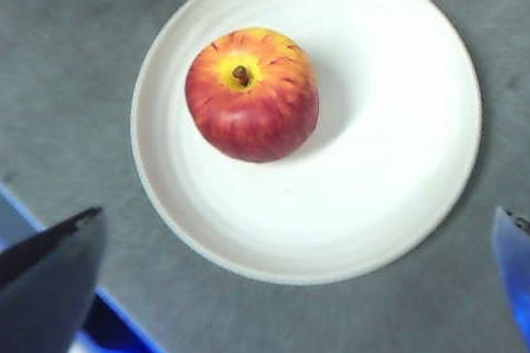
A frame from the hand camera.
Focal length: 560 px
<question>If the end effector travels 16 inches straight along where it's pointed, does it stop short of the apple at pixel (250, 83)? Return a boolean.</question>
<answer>False</answer>
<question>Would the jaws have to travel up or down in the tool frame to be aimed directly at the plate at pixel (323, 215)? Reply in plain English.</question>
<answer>For pointing at the plate at pixel (323, 215), the required vertical shift in the gripper's own frame is down.</answer>
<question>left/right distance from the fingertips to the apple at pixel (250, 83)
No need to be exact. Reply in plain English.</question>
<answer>Relative to the jaws, the side-to-side position of the apple at pixel (250, 83) is 3 centimeters left.</answer>
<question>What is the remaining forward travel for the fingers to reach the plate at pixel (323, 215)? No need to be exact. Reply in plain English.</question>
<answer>The axial distance from the jaws to the plate at pixel (323, 215) is 18 centimeters.</answer>
